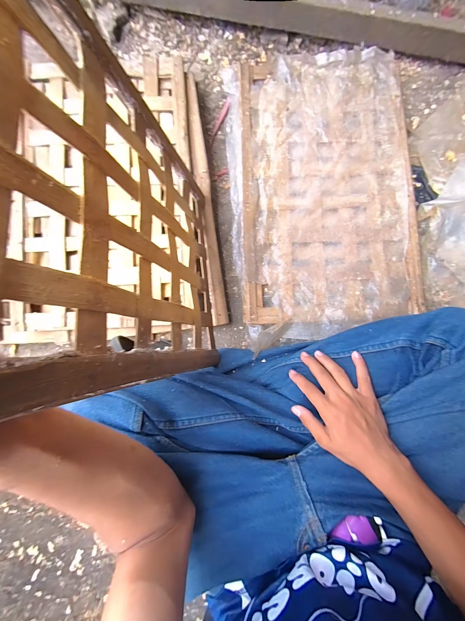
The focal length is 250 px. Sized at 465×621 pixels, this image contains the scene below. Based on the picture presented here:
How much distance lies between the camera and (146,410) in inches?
12.02

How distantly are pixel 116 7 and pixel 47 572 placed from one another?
1.161 metres

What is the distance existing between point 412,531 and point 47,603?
2.079 ft

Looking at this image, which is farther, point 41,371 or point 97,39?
point 97,39

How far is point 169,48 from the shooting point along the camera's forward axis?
0.563 meters

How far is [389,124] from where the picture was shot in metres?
0.515

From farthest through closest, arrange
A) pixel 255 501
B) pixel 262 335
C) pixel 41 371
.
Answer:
pixel 262 335, pixel 255 501, pixel 41 371

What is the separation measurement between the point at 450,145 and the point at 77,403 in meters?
0.844

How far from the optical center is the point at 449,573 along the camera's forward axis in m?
0.273

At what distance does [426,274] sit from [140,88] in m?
0.721

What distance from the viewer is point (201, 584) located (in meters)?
0.307

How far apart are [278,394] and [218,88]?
2.244 feet

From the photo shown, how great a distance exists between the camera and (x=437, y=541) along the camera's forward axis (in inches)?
10.83

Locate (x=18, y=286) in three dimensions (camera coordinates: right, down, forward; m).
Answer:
(-0.124, -0.014, 0.143)

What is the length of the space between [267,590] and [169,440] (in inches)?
8.21

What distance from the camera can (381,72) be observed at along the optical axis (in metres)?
0.524

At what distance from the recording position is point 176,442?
31.8cm

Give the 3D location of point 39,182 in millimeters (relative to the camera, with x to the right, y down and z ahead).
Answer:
(-126, -83, 160)

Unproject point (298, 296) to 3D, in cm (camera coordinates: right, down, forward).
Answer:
(12.9, -2.7, 48.2)

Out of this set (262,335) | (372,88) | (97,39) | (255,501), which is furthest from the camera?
(372,88)

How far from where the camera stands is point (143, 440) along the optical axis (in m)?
0.305

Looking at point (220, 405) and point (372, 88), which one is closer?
point (220, 405)

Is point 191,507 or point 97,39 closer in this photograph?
point 97,39
